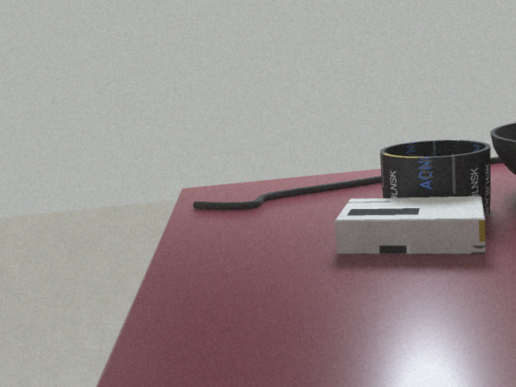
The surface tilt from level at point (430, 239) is 90 degrees.
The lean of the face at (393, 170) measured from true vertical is 0 degrees.
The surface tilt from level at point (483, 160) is 90 degrees.
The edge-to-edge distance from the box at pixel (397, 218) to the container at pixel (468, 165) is 0.6 cm.
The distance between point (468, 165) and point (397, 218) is 7.5 cm.
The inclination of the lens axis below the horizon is 12 degrees.
